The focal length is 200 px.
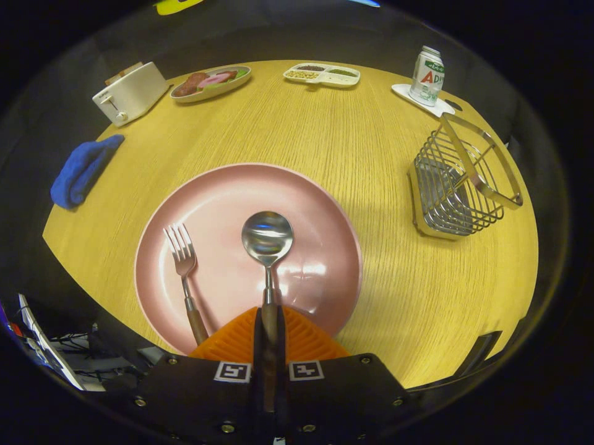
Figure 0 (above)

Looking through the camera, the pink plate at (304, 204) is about 7 inches away.
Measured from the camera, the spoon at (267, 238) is 6 inches away.
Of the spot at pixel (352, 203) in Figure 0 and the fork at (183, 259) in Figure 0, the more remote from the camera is the spot at pixel (352, 203) in Figure 0.
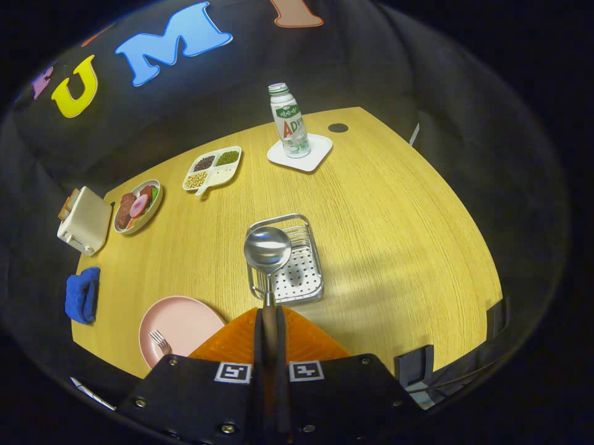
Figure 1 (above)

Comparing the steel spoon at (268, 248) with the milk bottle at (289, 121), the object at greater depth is the milk bottle.
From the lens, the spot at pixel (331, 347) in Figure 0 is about 3 inches away.
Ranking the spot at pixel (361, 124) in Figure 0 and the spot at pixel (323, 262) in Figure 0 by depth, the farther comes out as the spot at pixel (361, 124) in Figure 0.
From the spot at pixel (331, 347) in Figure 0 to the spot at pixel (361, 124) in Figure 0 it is 11 inches.
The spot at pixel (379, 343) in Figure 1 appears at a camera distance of 7 inches.
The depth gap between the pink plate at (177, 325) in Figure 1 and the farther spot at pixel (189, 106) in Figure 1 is 10 inches.
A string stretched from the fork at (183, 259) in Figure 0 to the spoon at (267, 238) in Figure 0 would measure 3 inches.
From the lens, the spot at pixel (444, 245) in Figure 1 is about 10 inches away.
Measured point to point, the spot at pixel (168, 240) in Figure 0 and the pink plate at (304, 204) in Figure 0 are 5 inches apart.
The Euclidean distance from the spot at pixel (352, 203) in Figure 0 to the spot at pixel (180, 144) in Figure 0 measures 10 inches.
